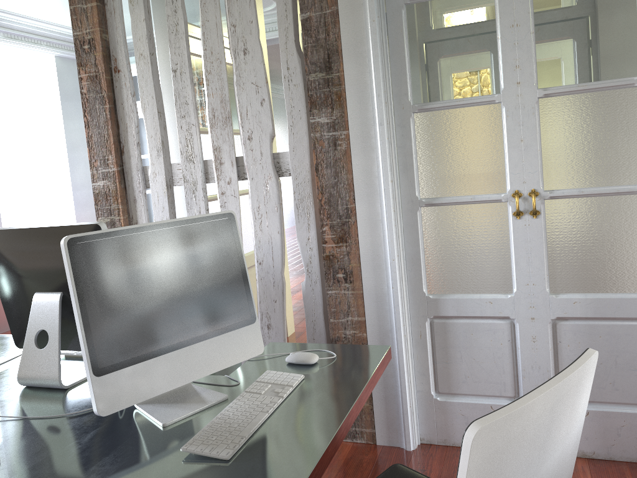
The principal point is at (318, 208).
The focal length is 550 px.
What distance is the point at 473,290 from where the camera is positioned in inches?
94.4

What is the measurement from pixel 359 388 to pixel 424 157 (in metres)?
1.24

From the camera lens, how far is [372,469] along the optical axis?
7.77 ft

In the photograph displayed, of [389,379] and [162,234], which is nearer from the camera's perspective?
[162,234]

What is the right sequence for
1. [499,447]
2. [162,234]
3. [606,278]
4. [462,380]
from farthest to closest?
[462,380] > [606,278] > [162,234] > [499,447]

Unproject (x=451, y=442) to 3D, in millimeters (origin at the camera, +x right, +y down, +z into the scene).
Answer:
(603, 1057, 2489)

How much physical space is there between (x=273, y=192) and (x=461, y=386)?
4.07ft

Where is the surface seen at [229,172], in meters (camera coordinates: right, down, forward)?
(-0.44, -0.18, 2.72)

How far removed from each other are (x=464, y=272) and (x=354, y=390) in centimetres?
113

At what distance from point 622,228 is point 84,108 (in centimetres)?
263

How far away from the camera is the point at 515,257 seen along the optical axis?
231 centimetres

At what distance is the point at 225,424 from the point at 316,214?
1.42 meters

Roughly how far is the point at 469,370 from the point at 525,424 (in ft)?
5.29

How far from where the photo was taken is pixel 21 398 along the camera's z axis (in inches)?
62.6

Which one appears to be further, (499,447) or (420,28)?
(420,28)

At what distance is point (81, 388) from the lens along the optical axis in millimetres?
1624

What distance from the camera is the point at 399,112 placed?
2.41 meters

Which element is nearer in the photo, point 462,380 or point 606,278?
point 606,278

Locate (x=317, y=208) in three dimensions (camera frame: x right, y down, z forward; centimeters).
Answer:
(0, 0, 259)

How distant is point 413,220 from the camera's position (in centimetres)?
244

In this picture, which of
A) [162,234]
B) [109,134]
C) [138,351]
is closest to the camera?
[138,351]

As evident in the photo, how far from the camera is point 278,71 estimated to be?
32.1 ft

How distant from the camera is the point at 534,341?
7.62 ft
